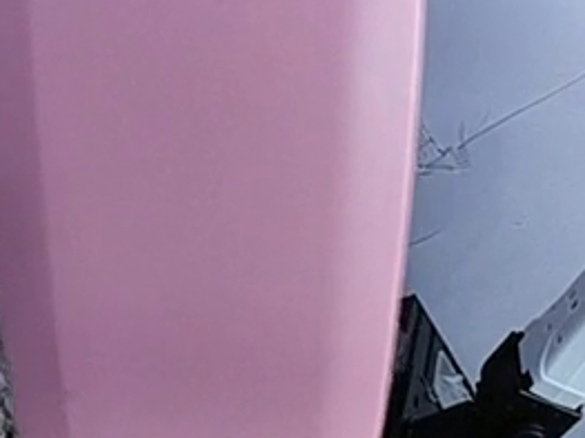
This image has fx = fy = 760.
I want to know how far the point at column 98, row 274 is from the camera. In metres, please.
approx. 0.051 meters
I want to know how far the point at column 468, row 212 is from the camera. In metres, please.
approx. 0.775 meters
I want to know how far the point at column 292, row 190 is from the camera. In metres, please.
approx. 0.051 meters
I want to know how far the point at column 205, row 236 is from the camera. In metres, please.
approx. 0.051 meters
I want to know how far the point at column 370, row 301 is from the camera. In metres, please.
approx. 0.056 meters
I want to know how far the point at column 457, row 374 is from the camera. In metres, please.
approx. 0.823 meters
